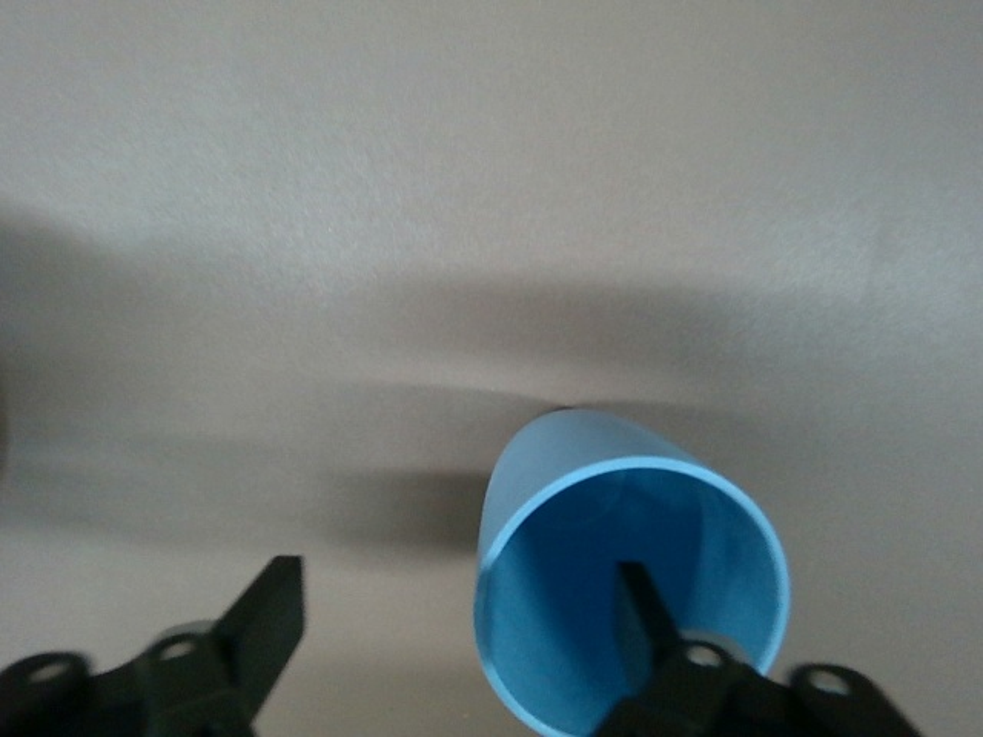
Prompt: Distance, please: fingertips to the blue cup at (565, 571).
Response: 7.5 cm

